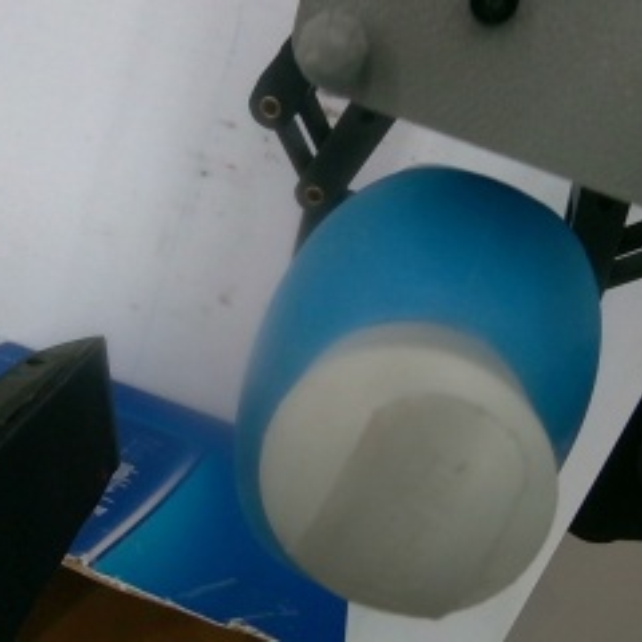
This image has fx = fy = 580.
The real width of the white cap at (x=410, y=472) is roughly three centimetres.
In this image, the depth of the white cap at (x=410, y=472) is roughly five centimetres.
